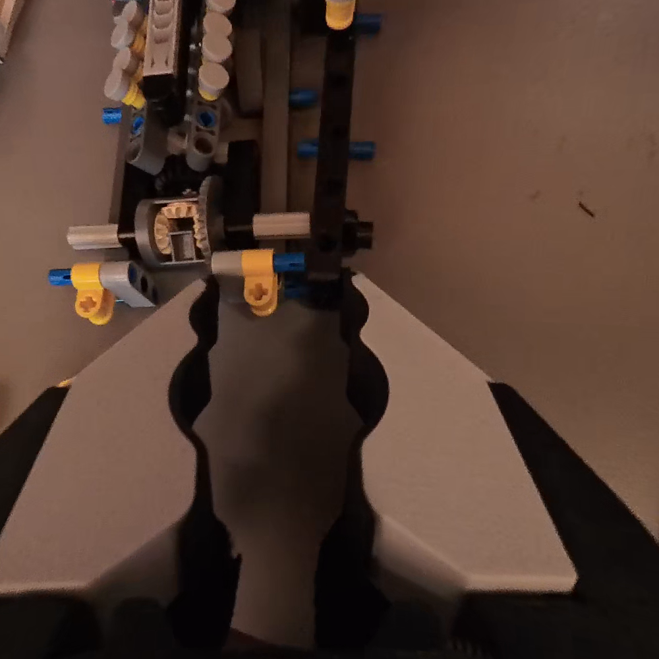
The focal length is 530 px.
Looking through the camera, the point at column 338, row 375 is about 0.15m away.
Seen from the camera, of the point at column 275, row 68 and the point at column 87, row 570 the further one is the point at column 275, row 68.
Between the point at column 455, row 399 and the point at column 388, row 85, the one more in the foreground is the point at column 455, row 399.
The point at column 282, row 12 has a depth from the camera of 0.17m.
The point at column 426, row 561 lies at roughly 0.07m from the camera.
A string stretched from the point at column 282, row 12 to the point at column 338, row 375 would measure 0.12m.
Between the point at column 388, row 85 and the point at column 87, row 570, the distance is 0.16m.
